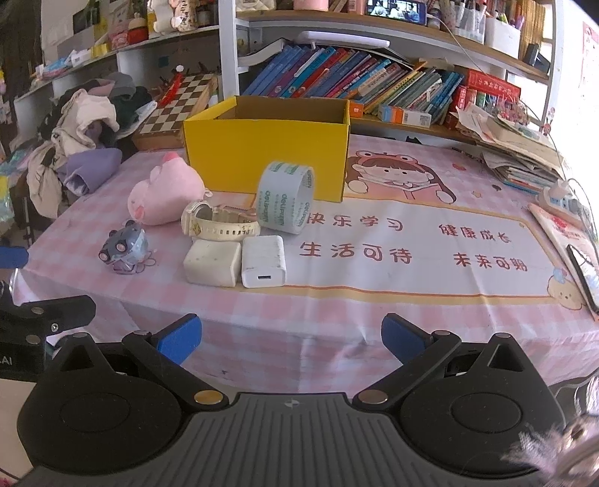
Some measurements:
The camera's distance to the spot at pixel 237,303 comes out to 26 centimeters.
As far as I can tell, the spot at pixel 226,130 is 36 centimeters from the camera.
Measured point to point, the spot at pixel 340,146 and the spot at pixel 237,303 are 23 centimeters apart.
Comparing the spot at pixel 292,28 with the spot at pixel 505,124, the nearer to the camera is the spot at pixel 505,124.
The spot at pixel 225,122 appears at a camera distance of 35 centimeters.
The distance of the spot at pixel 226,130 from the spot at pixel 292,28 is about 67 centimeters.
